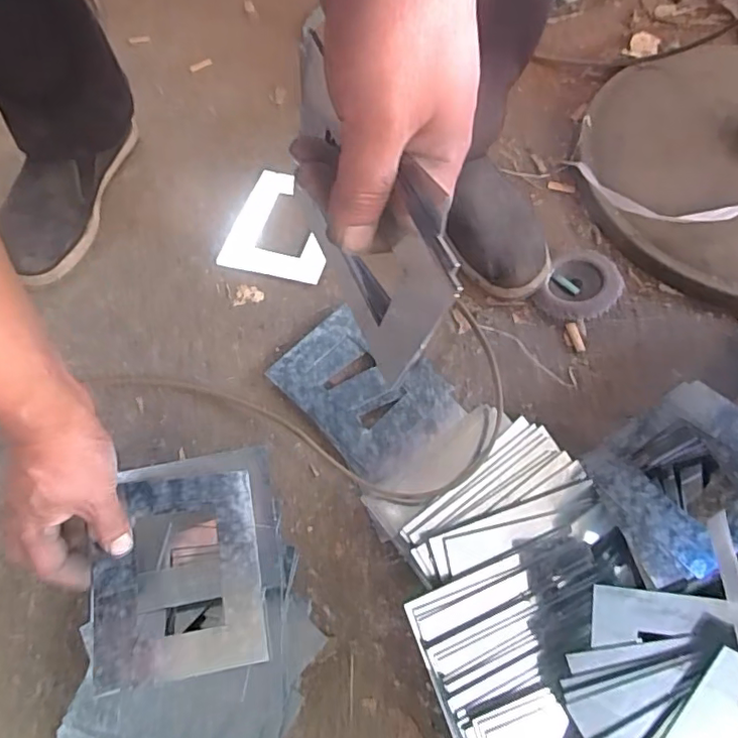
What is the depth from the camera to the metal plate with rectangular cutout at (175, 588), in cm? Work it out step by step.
Opposite edges: (181, 476), (181, 680)
Real size parallel to the image plane ≈ 15.7 cm
Size in the image = 680 - 476 = 204 px
Focal length ≈ 580 px
Distance = focal length · real size / size in the image = 580 · 15.7 / 204 = 44.6 cm
